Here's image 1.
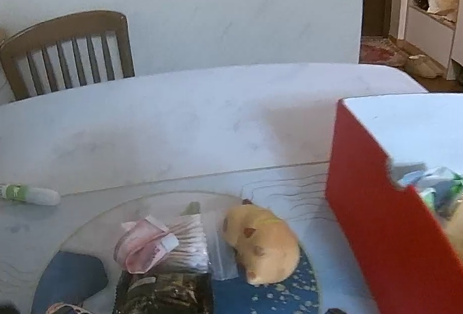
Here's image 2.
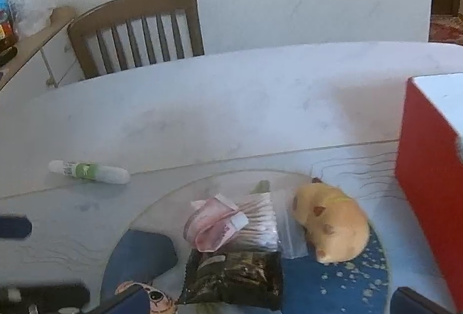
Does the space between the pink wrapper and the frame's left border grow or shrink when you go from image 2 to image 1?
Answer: shrink
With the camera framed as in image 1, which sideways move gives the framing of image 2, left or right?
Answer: left
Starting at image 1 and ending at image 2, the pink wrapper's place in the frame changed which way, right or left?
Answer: right
